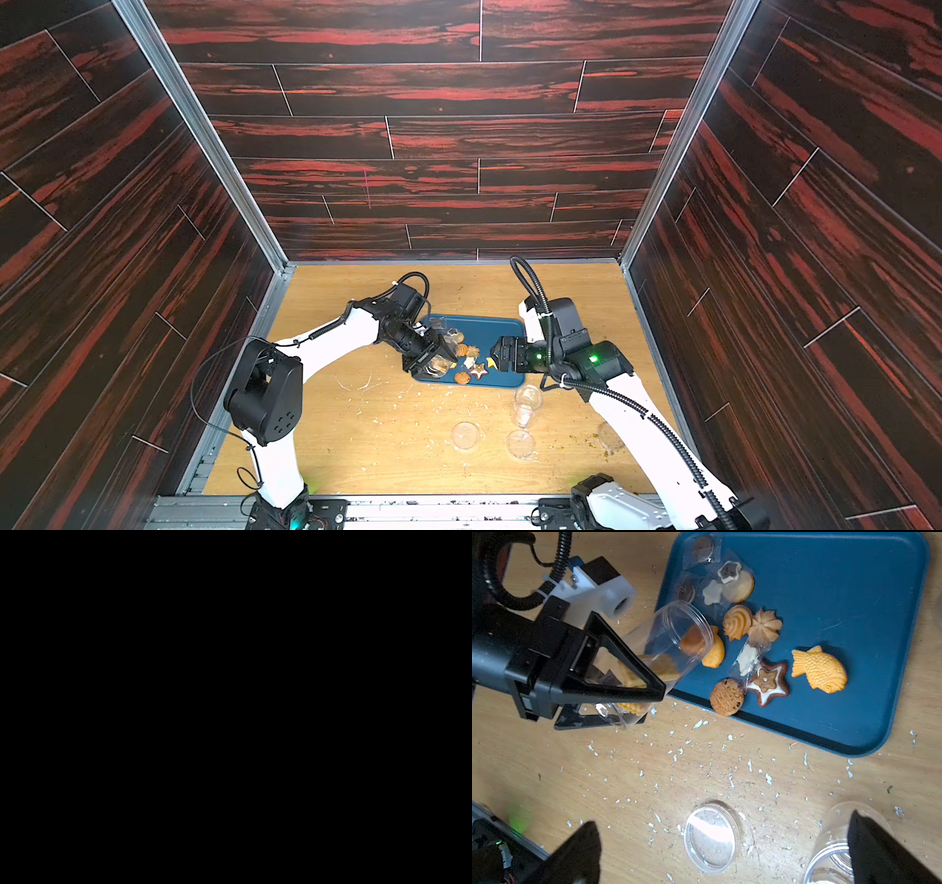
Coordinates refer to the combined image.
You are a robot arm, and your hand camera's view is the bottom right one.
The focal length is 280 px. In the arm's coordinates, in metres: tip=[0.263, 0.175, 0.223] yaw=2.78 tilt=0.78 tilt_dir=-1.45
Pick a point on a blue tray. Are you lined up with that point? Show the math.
Blue tray: pixel (857, 601)
Going straight down, the gripper lands at: (811, 771)
Offset right in the image ≈ 0.056 m
Offset up in the image ≈ 0.161 m
Image right, in the arm's axes = (cos(yaw), sin(yaw)) = (cos(2.78), sin(2.78)) = (-0.935, 0.354)
Image up, in the arm's axes = (-sin(yaw), cos(yaw)) = (-0.354, -0.935)
Move = offset right × image right + offset up × image up = 0.056 × (-0.935, 0.354) + 0.161 × (-0.354, -0.935) = (-0.109, -0.131) m
Target = tip + move = (0.263, 0.175) + (-0.109, -0.131) = (0.154, 0.044) m
Distance to move = √((-0.109)² + (-0.131)²) = 0.170 m
Lined up (within 0.02 m)? 0.170 ≥ 0.02, so no
